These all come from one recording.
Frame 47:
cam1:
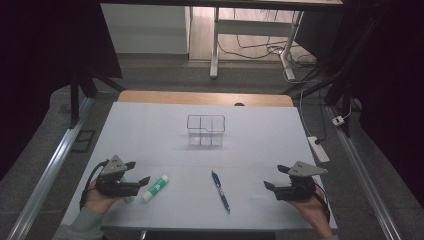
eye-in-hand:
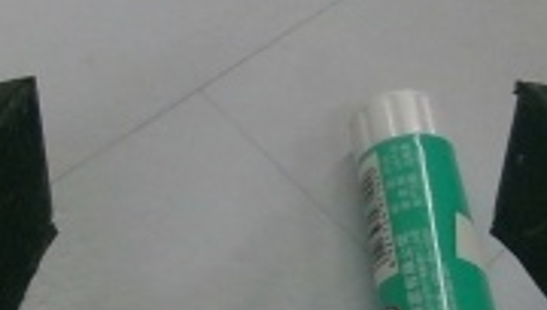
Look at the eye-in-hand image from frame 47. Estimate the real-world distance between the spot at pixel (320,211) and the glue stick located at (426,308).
4.6 cm
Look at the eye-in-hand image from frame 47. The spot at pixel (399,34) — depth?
21.7 cm
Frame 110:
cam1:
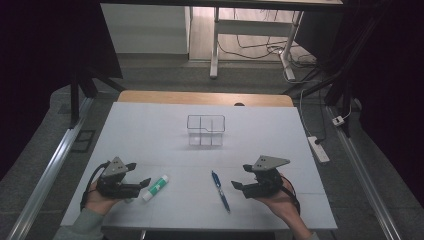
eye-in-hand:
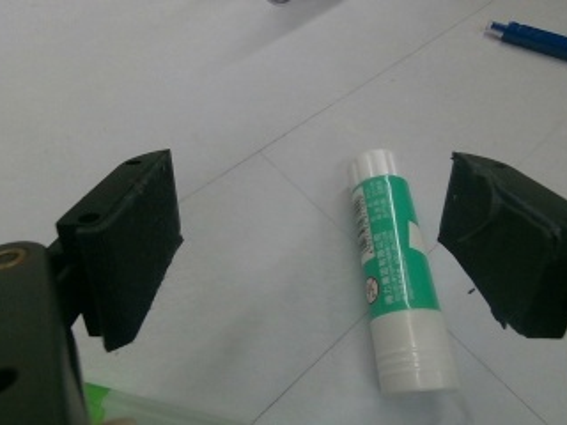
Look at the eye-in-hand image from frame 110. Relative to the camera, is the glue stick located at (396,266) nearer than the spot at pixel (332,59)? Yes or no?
yes
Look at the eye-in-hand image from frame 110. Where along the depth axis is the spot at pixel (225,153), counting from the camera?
19.5 cm
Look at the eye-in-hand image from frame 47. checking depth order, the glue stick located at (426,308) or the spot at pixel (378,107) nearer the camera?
the glue stick located at (426,308)
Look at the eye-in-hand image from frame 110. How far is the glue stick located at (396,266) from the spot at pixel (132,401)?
10.4 cm
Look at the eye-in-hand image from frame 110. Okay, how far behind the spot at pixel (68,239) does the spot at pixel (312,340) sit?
7.4 cm
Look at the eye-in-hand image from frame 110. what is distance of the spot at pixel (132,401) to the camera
13.3 cm
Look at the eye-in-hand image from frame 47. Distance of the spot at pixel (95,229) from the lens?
16.9 cm
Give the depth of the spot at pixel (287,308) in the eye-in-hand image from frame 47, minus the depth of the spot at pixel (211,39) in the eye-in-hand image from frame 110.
-7.9 cm
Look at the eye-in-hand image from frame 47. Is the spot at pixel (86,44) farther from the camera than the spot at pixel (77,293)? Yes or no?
yes
